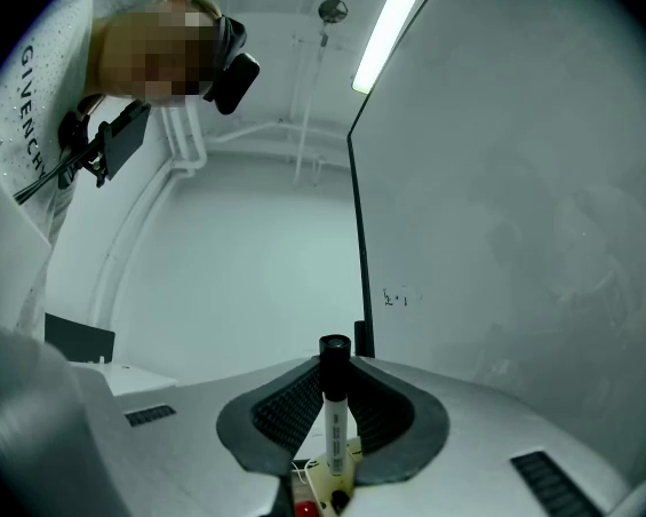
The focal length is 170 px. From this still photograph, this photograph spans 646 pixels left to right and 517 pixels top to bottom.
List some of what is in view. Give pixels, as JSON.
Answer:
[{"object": "whiteboard marker", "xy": [334, 432]}]

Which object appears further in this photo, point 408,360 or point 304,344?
point 304,344

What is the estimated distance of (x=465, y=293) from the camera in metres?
0.118

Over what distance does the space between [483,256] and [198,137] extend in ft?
7.547

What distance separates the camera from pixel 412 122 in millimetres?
212

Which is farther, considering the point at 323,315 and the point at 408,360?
the point at 323,315

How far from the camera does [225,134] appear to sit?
175.9 cm

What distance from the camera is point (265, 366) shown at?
4.166 ft

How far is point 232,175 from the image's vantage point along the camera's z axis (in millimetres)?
2016

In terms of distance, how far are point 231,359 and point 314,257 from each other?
3.992 feet

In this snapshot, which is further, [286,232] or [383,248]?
[286,232]

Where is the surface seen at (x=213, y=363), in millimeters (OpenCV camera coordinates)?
(-939, 865, 1188)

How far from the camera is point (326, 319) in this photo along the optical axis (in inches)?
60.26

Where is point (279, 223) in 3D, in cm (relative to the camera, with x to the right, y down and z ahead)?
(-47.4, -38.1, 185.5)

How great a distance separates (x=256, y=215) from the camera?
1.843m

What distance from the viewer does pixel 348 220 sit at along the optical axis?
2051 mm

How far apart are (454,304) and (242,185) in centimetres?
235.0

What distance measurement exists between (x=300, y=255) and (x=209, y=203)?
4.094 ft
